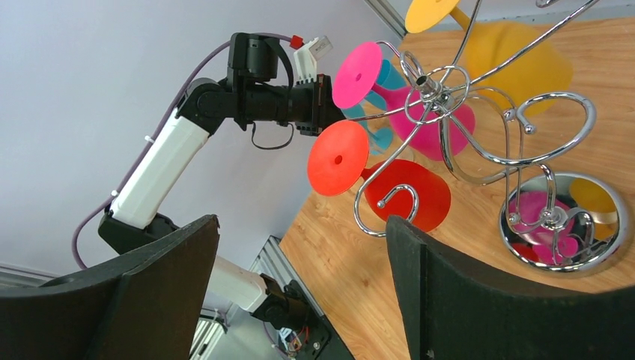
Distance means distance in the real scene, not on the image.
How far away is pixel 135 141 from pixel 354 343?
2.121 feet

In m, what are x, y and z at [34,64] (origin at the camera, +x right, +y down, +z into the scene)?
(-0.546, -0.221, 0.622)

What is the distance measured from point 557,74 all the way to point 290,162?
0.688 metres

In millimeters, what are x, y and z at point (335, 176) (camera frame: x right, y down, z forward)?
(20, -1, 299)

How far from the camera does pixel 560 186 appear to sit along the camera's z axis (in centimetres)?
43.5

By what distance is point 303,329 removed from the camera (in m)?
0.700

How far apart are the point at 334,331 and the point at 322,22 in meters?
0.740

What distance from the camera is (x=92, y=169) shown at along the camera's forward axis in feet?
2.375

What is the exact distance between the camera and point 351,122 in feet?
0.988

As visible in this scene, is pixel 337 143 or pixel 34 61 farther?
pixel 34 61

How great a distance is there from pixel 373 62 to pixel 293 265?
0.630m

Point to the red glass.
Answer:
[408,198]

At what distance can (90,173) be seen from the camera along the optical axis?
0.725 m

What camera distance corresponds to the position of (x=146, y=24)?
2.216ft

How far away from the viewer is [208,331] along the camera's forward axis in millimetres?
1031

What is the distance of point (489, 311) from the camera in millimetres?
61

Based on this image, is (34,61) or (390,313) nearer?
(390,313)

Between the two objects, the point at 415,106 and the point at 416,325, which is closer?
the point at 416,325
